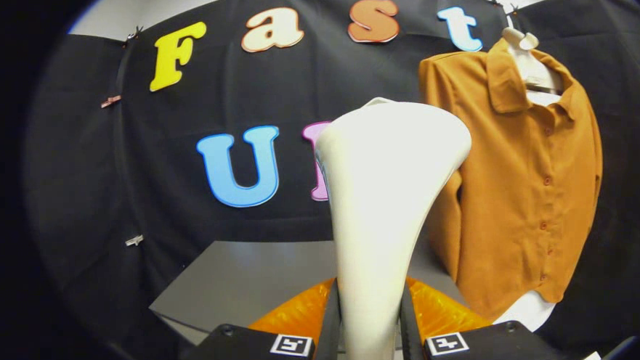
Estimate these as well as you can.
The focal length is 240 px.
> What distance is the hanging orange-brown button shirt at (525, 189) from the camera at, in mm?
288 mm
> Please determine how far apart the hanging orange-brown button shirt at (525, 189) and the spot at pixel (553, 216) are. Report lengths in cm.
11 cm
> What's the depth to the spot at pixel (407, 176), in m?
0.12 m
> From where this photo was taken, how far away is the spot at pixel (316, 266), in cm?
43 cm
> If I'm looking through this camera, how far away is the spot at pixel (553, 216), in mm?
278 mm
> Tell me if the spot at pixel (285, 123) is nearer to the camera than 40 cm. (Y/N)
N
